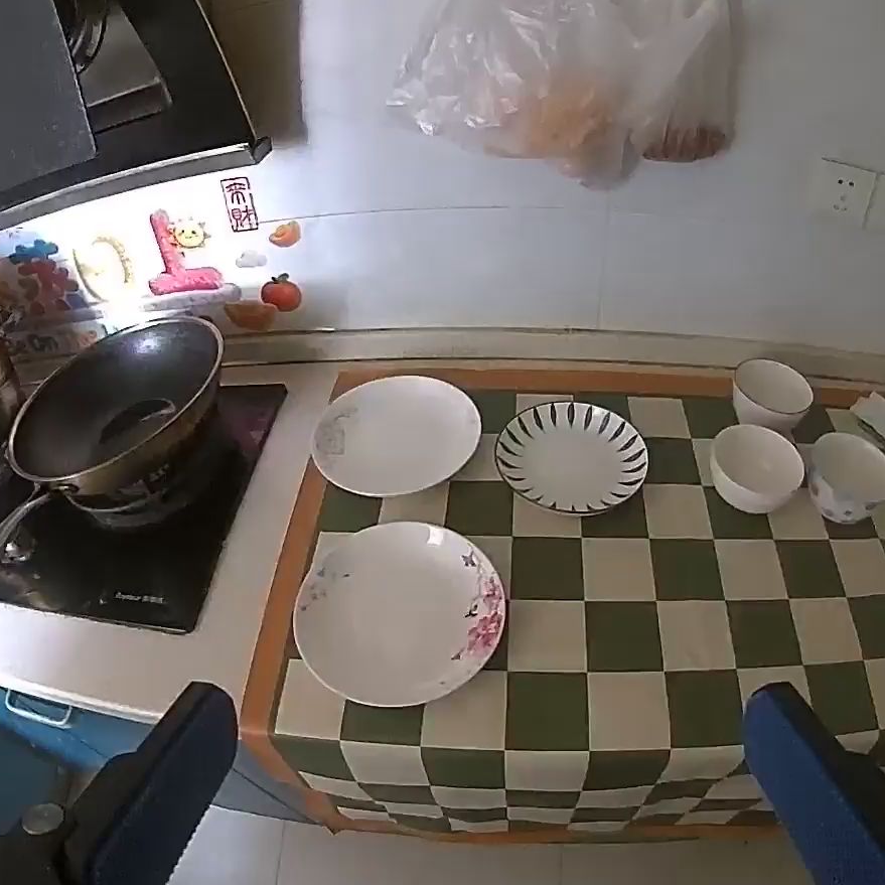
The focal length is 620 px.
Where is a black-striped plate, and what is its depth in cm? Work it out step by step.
Pixel: (572, 459)
Edges: (497, 441), (646, 474)
Apparent size = sqrt((646 - 497)**2 + (474 - 441)**2) = 153 px
True size ~ 18.6 cm
Depth = focal length * true size / apparent size = 620 * 18.6 / 153 = 75.4 cm
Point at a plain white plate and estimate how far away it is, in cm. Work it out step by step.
Pixel: (396, 434)
Edges: (312, 453), (480, 419)
Apparent size = sqrt((480 - 312)**2 + (453 - 419)**2) = 171 px
True size ~ 21.2 cm
Depth = focal length * true size / apparent size = 620 * 21.2 / 171 = 76.9 cm
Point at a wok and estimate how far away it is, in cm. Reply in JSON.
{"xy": [122, 407], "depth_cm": 75.0}
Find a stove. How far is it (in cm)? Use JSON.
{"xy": [102, 548], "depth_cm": 67.9}
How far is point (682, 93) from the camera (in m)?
0.513
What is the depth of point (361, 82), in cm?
58.6
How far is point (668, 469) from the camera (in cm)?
74.1
